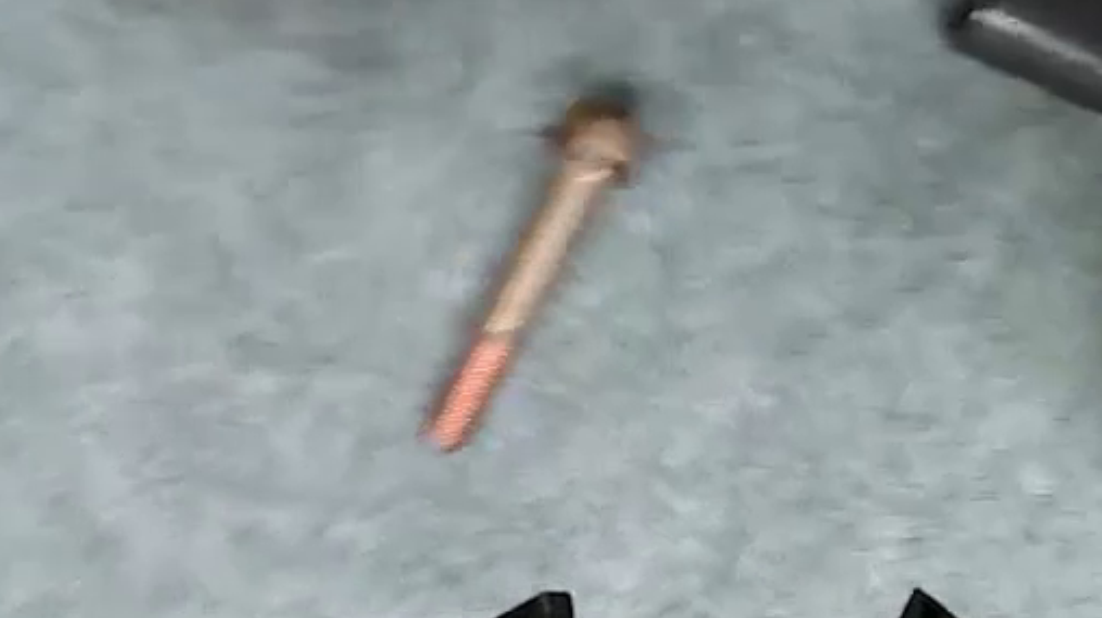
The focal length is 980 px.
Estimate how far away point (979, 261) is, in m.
0.207
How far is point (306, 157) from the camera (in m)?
0.200
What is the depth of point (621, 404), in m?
0.223
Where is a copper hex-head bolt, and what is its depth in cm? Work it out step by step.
Pixel: (599, 137)
Opposite edges: (468, 438), (613, 101)
Size in pixels = √((613 − 468)² + (438 − 101)²) = 367 px
Actual size ≈ 8.0 cm
Distance = focal length × actual size ÷ size in pixels = 980 × 8.0 ÷ 367 = 21.4 cm
